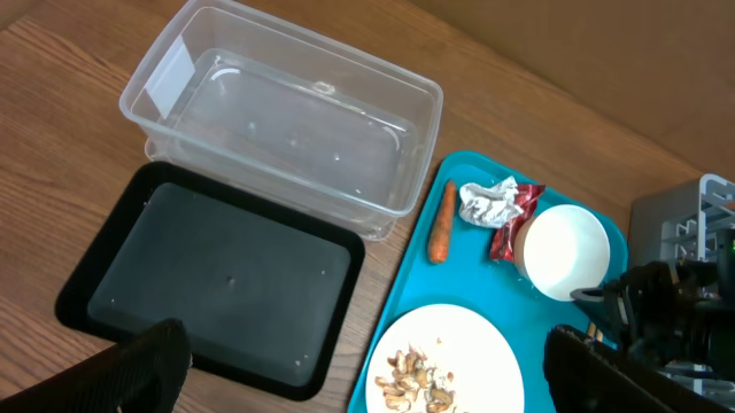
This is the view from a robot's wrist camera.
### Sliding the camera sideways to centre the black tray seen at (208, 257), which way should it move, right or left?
left

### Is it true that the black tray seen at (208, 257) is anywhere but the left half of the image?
no

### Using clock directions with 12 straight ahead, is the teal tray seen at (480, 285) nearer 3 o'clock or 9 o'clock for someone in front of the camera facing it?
9 o'clock

